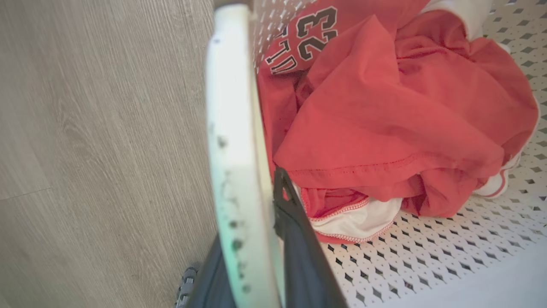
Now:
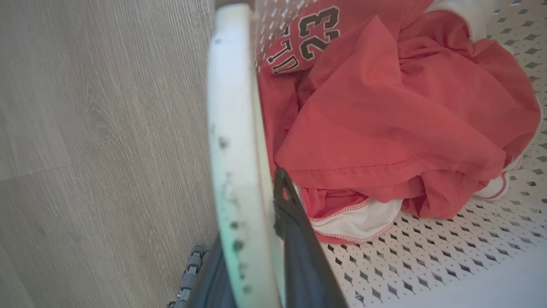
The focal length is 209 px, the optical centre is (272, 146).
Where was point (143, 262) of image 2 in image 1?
[135, 282]
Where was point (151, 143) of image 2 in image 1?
[136, 161]
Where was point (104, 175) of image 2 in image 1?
[87, 197]
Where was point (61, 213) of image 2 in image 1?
[44, 237]
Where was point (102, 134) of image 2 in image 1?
[81, 153]
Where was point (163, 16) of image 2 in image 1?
[140, 19]
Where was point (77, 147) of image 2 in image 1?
[54, 169]
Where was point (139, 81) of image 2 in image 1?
[117, 94]
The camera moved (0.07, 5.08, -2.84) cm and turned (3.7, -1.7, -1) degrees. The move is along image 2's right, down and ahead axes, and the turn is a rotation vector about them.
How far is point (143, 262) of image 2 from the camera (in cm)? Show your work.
Match in image 1: (135, 282)
Lens distortion: small
Corrected for the turn = (135, 282) rotated by (-3.7, 1.7, 1) degrees = (135, 297)
Shift in y = 297 - 262 = 35 px
Pixels from centre = 297 - 146 = 151 px
Depth = (focal length · move down - pixels from centre · move ahead) / shift = (209 · 5.08 - 151 · (-2.84)) / 35 = (1061.72 - (-428.84)) / 35 = 1490.56 / 35 = 42.6 cm
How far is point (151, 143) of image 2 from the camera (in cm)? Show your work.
Match in image 1: (136, 161)
Lens distortion: small
Corrected for the turn = (136, 161) rotated by (-3.7, 1.7, 1) degrees = (143, 172)
Shift in y = 172 - 143 = 29 px
Pixels from centre = 172 - 146 = 26 px
Depth = (focal length · move down - pixels from centre · move ahead) / shift = (209 · 5.08 - 26 · (-2.84)) / 29 = (1061.72 - (-73.84)) / 29 = 1135.56 / 29 = 39.2 cm
